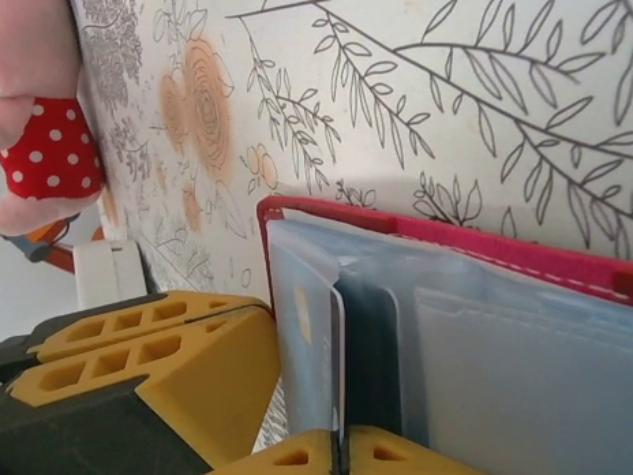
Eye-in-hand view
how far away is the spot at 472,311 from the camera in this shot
7.2 centimetres
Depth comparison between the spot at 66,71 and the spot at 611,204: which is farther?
The spot at 66,71
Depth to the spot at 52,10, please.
35.6 centimetres
